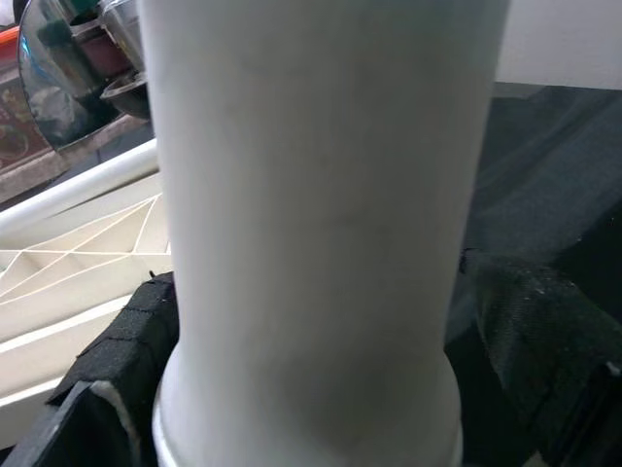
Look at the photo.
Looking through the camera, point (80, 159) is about 99.8 centimetres away.
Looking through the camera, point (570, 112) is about 30.4 centimetres away.
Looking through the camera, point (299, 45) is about 4.9 centimetres away.
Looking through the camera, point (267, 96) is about 5.2 centimetres away.
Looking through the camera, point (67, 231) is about 43.5 centimetres away.
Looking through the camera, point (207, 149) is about 5.7 centimetres away.
